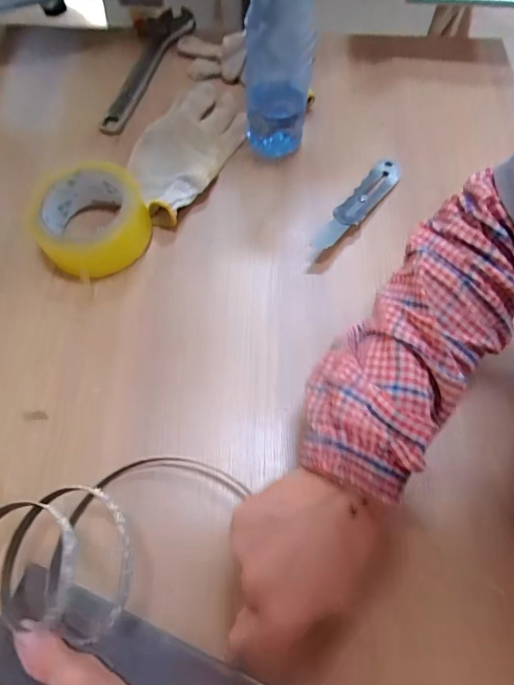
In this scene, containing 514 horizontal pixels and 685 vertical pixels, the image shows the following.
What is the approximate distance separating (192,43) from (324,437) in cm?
53.0

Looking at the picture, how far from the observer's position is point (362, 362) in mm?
313

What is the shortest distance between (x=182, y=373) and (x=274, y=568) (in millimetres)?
204

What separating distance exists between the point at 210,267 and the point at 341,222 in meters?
0.14

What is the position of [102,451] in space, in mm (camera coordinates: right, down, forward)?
(-136, 96, 391)

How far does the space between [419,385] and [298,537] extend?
123 millimetres

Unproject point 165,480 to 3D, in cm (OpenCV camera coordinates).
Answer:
(-7.4, 11.1, 35.8)

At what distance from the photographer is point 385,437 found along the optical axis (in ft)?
0.91

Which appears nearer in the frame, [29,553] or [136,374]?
[29,553]

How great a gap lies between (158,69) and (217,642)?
0.60 meters

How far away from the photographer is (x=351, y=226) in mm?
452

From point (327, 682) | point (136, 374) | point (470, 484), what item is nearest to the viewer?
point (327, 682)

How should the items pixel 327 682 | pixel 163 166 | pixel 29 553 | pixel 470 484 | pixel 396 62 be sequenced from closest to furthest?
pixel 327 682, pixel 29 553, pixel 470 484, pixel 163 166, pixel 396 62

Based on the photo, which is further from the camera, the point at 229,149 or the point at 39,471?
the point at 229,149

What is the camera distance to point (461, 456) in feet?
1.23

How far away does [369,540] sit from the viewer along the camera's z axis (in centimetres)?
28.4

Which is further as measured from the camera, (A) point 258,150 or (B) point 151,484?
(A) point 258,150

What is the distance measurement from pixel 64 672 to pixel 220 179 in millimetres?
442

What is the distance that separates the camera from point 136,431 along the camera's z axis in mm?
400

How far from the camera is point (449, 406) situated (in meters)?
0.30

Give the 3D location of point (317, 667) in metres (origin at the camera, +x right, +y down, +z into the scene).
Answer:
(0.041, 0.221, 0.301)

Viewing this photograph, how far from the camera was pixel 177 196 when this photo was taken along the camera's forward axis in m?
0.46

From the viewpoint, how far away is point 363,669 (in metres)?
0.30
